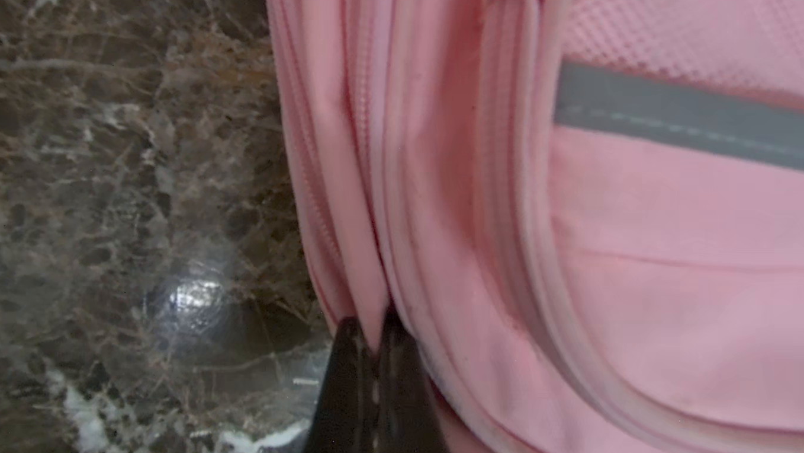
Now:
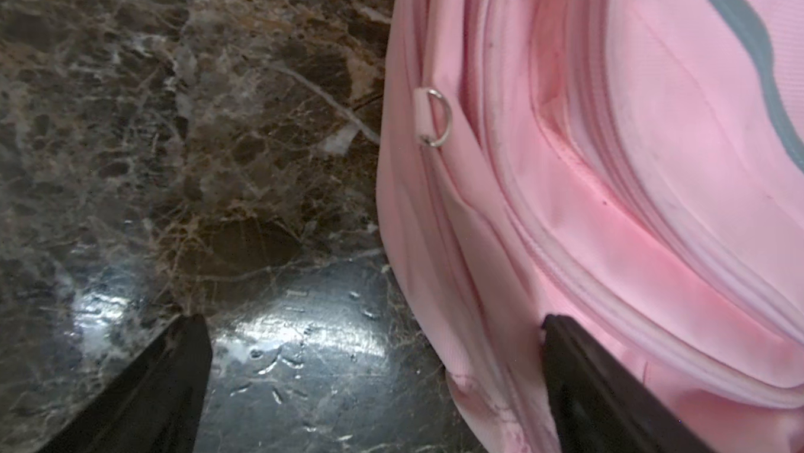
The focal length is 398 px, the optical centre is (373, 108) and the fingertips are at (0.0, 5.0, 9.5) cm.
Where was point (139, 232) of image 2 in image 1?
[128, 322]
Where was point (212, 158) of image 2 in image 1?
[200, 235]
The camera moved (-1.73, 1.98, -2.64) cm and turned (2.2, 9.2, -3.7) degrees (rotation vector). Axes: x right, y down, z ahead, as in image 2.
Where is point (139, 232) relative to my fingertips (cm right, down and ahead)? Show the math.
Match in image 1: (128, 322)
Lens distortion: small
Corrected for the turn = (128, 322) rotated by (-2.2, -9.2, 3.7) degrees = (5, 351)
Parallax in x = 5 - 139 = -134 px
Pixels from centre = 5 - 373 = -368 px
Depth = (focal length * move right - pixels from centre * move ahead) / parallax = (398 * (-1.73) - (-368) * (-2.64)) / (-134) = (-688.54 - 971.52) / (-134) = -1660.06 / (-134) = 12.4 cm
Right of the camera ≈ -7.3 cm
Down from the camera ≈ 3.6 cm
From the fingertips = (right, down, depth) - fingertips = (-7.3, 3.6, 12.4) - (0.0, 5.0, 9.5) = (-7.3, -1.4, 2.9) cm
Is that point where the fingertips would close? no
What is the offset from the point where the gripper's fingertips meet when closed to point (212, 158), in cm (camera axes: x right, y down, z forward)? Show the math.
Match in image 1: (200, 235)
Lens distortion: small
Corrected for the turn = (200, 235) rotated by (-2.2, -9.2, 3.7) degrees = (105, 250)
Parallax in x = 105 - 212 = -107 px
Pixels from centre = 105 - 373 = -268 px
Depth = (focal length * move right - pixels from centre * move ahead) / parallax = (398 * (-1.73) - (-268) * (-2.64)) / (-107) = (-688.54 - 707.52) / (-107) = -1396.06 / (-107) = 13.0 cm
Right of the camera = (x - centre x) * depth / focal length = (212 - 373) * 13.0 / 398 = -5.3 cm
Down from the camera = (y - centre y) * depth / focal length = (158 - 108) * 13.0 / 398 = 1.6 cm
From the fingertips = (right, down, depth) - fingertips = (-5.3, 1.6, 13.0) - (0.0, 5.0, 9.5) = (-5.3, -3.4, 3.5) cm
Is that point where the fingertips would close? no
